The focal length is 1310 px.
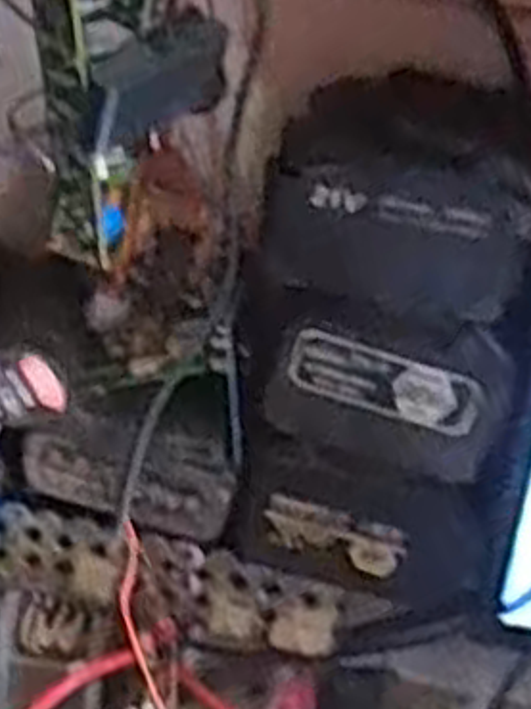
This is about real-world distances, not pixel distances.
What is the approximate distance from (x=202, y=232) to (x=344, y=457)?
13.0 centimetres

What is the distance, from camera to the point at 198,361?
639mm

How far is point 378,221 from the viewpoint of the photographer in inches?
22.12

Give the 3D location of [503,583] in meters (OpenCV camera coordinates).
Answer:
(0.115, 0.111, 0.649)

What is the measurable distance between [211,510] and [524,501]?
152mm

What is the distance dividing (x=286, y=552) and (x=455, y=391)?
129 mm

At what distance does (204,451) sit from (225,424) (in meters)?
0.018

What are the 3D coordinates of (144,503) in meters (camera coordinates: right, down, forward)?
(-0.061, 0.075, 0.664)

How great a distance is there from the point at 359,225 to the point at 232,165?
0.095 metres

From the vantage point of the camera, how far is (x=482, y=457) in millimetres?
616

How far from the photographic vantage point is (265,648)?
28.20 inches

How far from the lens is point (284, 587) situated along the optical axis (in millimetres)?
688

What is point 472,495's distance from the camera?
628mm

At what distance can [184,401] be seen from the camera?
2.122ft

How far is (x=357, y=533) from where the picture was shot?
65.1 centimetres

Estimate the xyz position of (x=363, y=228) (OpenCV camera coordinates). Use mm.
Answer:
(42, -54, 565)

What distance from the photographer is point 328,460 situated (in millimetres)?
628
